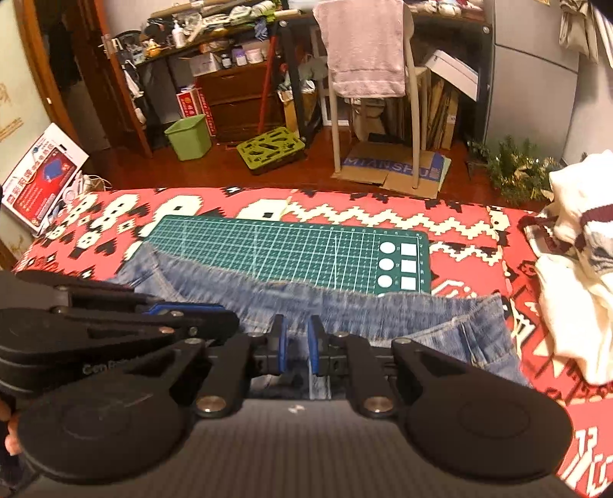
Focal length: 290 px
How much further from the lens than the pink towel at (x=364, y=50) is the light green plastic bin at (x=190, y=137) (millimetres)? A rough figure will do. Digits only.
794
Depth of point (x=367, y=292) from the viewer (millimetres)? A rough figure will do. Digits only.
209
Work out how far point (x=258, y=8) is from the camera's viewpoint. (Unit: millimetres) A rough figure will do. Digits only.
1118
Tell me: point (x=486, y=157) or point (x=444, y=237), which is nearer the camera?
point (x=444, y=237)
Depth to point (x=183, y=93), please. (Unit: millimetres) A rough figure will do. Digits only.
1643
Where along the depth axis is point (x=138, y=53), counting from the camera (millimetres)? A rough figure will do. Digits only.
1415
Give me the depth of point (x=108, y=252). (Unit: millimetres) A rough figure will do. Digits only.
302
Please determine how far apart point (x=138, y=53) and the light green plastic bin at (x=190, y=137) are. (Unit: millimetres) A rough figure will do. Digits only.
872
